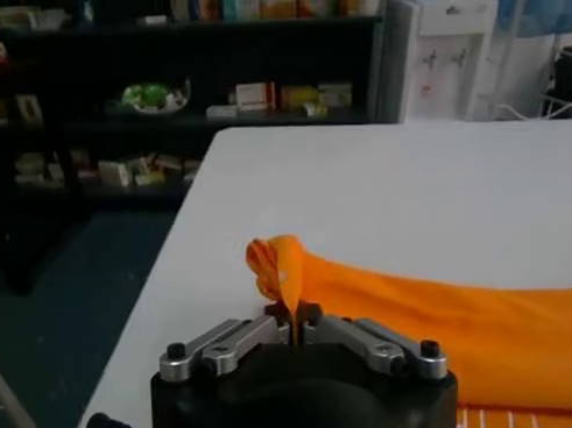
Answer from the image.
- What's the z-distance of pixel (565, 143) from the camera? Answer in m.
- Its depth is about 0.524 meters.
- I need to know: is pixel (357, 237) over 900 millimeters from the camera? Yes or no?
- No
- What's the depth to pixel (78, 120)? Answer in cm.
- The camera is 170.7 centimeters from pixel (78, 120).
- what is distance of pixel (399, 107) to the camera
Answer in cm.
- About 154.4 centimeters.
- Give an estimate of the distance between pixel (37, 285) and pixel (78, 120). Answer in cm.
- Just about 74.8 centimeters.
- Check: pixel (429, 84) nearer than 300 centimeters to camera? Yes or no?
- Yes
